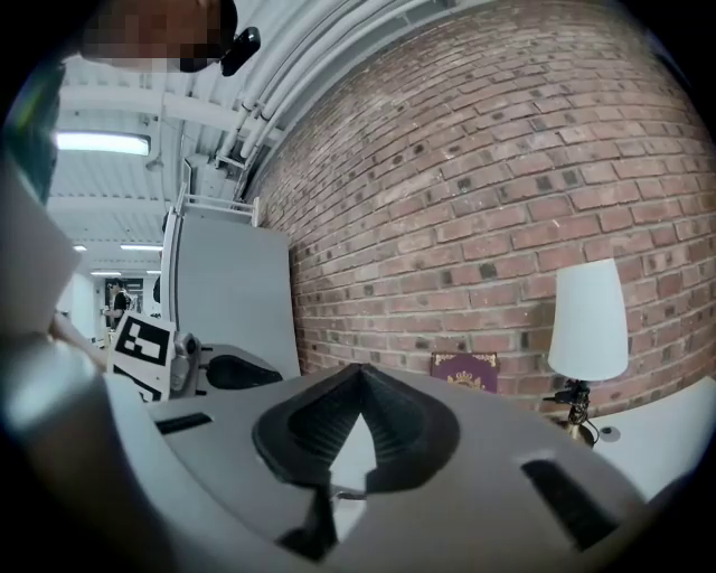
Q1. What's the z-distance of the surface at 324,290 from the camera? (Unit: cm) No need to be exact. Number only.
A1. 73

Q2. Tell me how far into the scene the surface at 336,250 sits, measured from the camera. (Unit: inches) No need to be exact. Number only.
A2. 27

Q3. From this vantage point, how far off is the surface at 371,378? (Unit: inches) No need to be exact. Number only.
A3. 4

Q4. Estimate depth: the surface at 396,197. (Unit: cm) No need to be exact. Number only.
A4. 50

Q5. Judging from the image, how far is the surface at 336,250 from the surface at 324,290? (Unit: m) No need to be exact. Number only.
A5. 0.18

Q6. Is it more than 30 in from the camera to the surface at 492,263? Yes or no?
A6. No.

